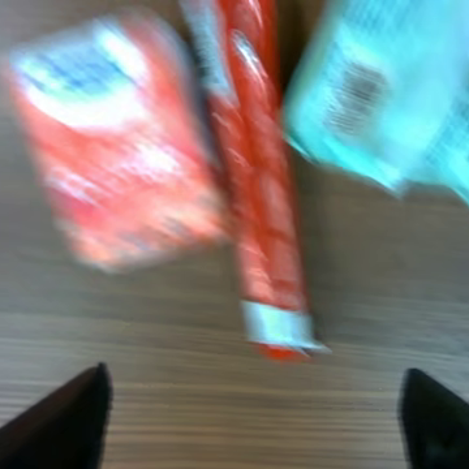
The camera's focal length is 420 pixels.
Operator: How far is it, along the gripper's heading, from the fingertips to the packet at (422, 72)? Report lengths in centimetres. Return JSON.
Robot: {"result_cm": 7.3}
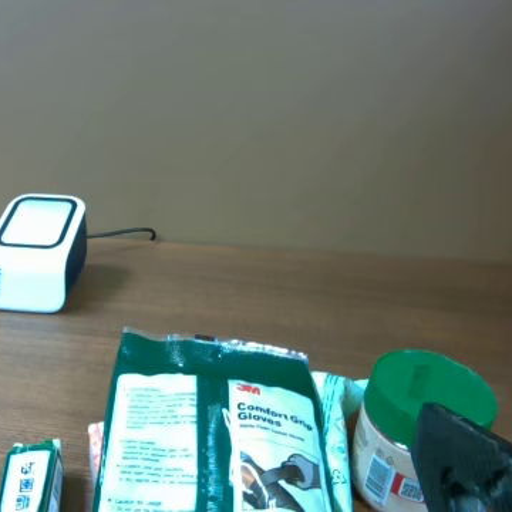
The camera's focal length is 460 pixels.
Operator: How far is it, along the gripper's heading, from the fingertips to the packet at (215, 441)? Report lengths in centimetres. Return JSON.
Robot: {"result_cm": 12.1}
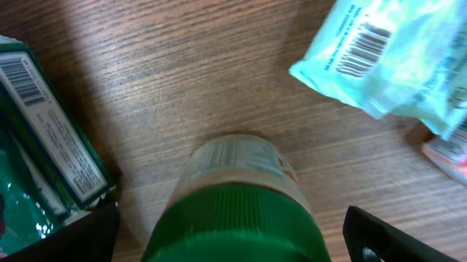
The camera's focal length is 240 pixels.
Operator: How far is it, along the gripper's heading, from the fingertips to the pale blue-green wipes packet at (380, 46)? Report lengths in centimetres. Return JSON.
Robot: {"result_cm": 3.3}
